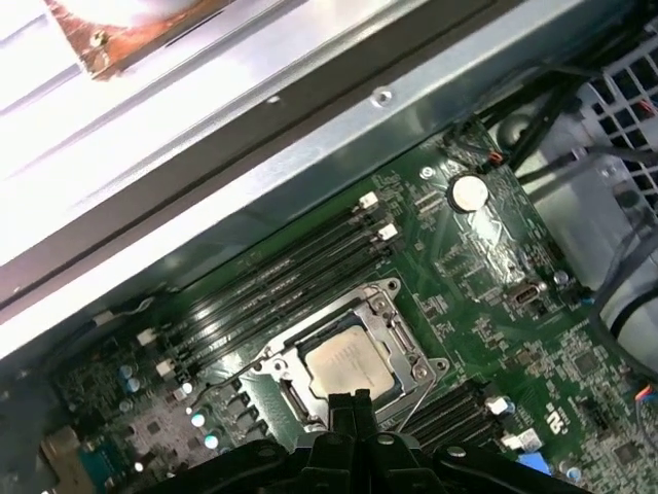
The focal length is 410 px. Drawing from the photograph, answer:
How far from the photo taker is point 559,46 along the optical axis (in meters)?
0.215

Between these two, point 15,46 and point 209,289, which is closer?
point 209,289

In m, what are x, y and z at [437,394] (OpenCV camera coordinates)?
(0.066, 0.085, 0.241)

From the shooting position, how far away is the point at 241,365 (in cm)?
24.4

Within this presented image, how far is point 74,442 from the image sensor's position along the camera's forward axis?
22.1cm

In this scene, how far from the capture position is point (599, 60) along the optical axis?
22.5 cm

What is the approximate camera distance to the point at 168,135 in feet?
0.884

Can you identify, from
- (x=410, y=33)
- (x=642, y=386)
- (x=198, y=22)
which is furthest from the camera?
(x=198, y=22)

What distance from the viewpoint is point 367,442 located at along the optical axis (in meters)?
0.112

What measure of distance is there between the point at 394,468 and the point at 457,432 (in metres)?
0.162

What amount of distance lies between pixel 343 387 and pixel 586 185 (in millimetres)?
195

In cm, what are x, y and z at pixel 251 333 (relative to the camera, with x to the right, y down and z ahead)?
(-4.5, 4.9, 24.3)

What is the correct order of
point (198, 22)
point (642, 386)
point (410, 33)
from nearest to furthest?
point (410, 33), point (642, 386), point (198, 22)

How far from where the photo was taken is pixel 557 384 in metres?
0.241

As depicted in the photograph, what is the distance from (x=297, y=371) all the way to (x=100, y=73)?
0.227 metres

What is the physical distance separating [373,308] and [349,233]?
0.150 feet

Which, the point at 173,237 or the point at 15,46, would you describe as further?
the point at 15,46

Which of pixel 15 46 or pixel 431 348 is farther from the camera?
pixel 15 46

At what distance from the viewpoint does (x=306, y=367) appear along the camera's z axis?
23.7 centimetres

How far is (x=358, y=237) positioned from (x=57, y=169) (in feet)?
0.677

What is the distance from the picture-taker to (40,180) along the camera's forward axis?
271 millimetres

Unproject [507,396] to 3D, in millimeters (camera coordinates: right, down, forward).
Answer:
(107, 86, 240)

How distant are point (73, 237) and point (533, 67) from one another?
0.236 meters
